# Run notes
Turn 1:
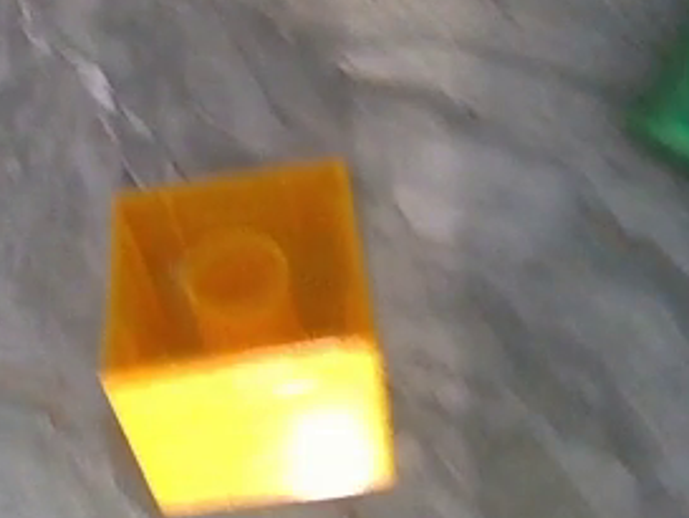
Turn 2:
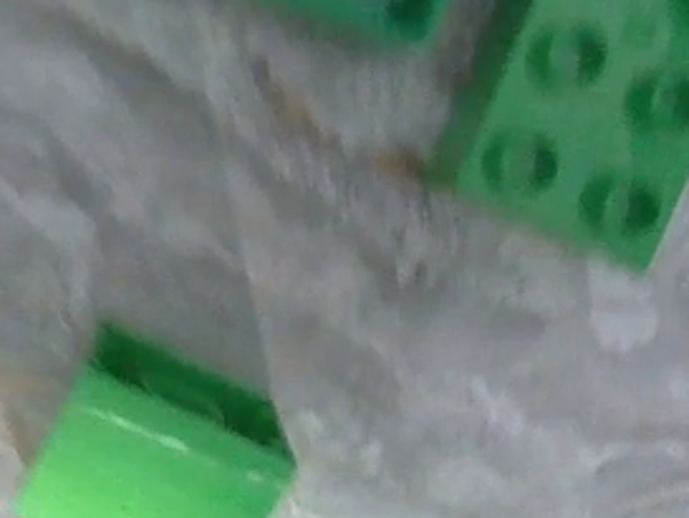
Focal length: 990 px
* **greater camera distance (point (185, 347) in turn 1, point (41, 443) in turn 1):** point (41, 443) in turn 1
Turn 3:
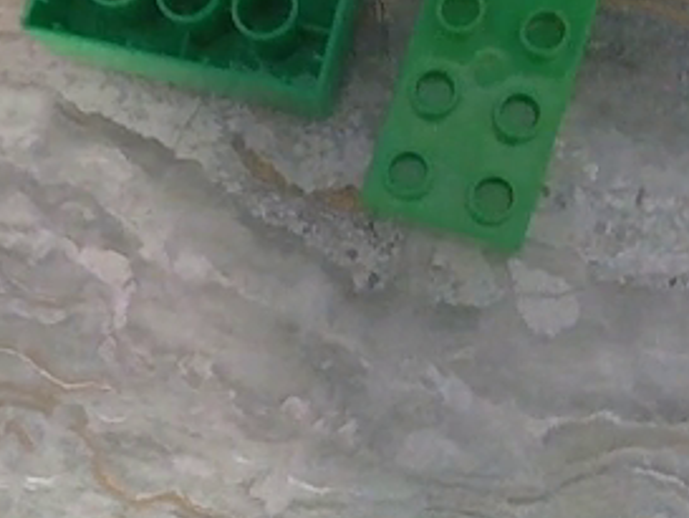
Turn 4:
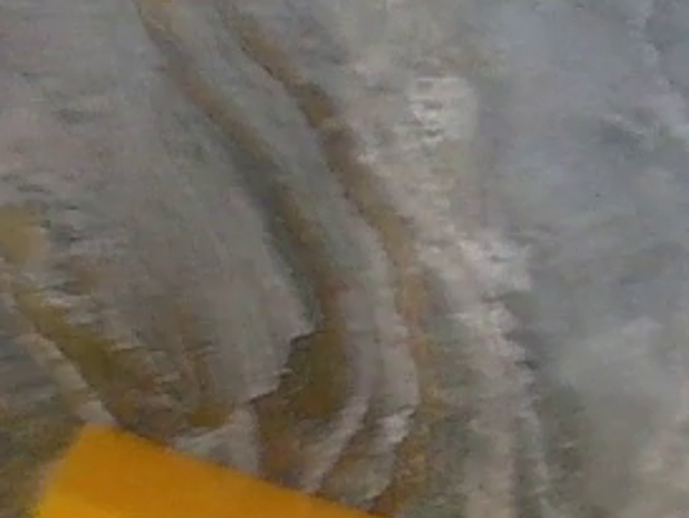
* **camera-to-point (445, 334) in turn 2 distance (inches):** 6.4
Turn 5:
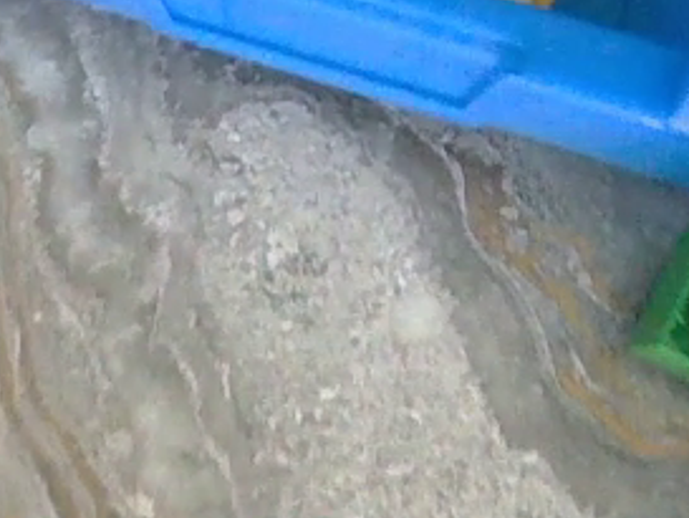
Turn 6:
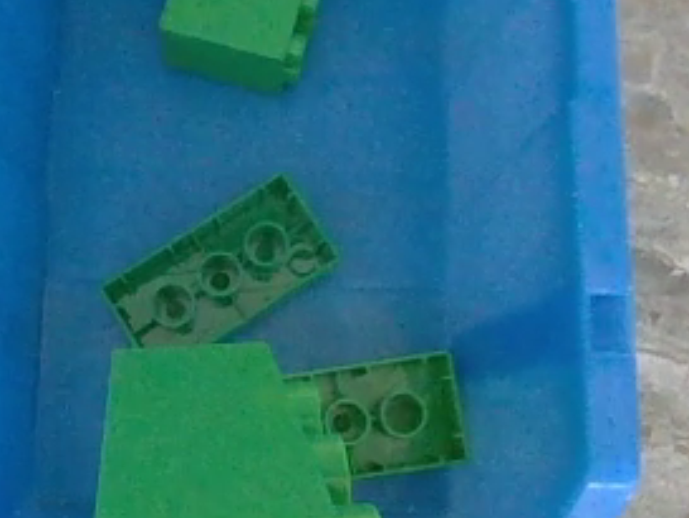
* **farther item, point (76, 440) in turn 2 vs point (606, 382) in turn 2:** point (606, 382) in turn 2
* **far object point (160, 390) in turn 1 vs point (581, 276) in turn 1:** point (581, 276) in turn 1
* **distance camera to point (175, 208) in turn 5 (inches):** 9.0
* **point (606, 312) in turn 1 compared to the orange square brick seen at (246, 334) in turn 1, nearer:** orange square brick seen at (246, 334) in turn 1
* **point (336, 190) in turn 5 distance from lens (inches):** 9.1
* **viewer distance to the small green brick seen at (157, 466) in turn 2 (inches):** 5.0
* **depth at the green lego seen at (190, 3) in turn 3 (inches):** 8.0
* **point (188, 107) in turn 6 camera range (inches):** 12.2
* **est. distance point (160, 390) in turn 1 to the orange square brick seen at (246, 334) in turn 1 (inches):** 0.5
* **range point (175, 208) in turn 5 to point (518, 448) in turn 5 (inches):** 3.7
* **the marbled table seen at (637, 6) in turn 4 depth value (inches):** 3.6
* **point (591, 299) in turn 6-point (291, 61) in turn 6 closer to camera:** point (591, 299) in turn 6
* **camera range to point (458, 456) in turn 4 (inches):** 3.7
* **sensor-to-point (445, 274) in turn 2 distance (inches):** 6.4
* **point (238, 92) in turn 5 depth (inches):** 9.2
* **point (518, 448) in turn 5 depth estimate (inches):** 8.9
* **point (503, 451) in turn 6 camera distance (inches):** 9.8
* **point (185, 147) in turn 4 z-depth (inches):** 3.5
